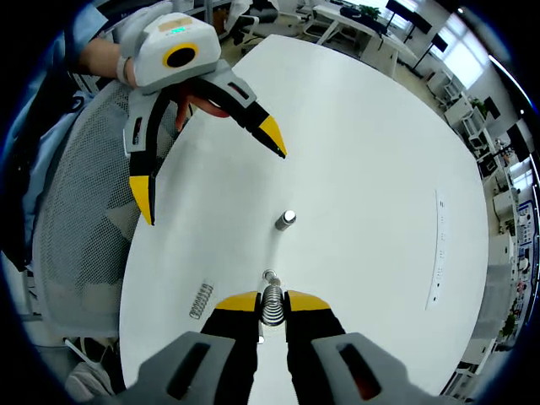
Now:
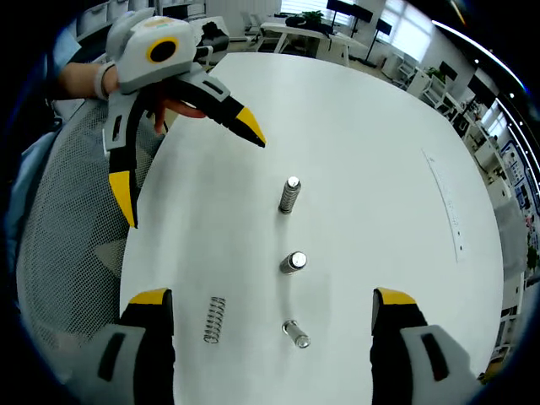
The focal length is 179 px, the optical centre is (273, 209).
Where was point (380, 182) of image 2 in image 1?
[380, 218]
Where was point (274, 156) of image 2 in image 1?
[287, 169]
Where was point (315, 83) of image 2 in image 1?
[352, 90]
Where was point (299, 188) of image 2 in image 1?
[293, 221]
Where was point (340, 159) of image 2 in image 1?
[349, 185]
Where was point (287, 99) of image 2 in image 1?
[318, 104]
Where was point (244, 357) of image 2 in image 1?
hidden
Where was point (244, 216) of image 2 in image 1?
[245, 223]
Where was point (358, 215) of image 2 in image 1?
[346, 245]
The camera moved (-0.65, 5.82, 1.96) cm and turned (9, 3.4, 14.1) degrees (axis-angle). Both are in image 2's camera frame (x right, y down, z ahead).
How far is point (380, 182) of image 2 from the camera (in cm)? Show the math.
In image 1: (380, 218)
Lens distortion: too large to triangulate
Depth: about 25.5 cm
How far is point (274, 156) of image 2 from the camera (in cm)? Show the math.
In image 1: (287, 169)
Lens distortion: small
Corrected for the turn = (287, 169) rotated by (-9, -3.4, -14.1) degrees = (270, 197)
Disparity in y = 197 - 156 = 41 px
Pixels from centre = 197 - 209 = -12 px
Depth = (focal length * move down - pixels from centre * move ahead) / disparity = (179 * 5.82 - (-12) * 1.96) / 41 = (1041.78 - (-23.52)) / 41 = 1065.3 / 41 = 26.0 cm
